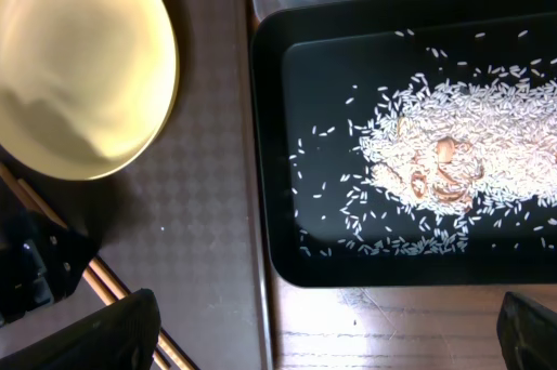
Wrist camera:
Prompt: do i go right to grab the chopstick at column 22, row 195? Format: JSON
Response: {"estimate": false}

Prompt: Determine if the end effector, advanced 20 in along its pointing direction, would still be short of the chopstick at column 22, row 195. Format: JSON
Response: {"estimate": false}

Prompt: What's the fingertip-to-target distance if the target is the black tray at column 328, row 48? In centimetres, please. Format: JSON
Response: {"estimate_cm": 21.9}

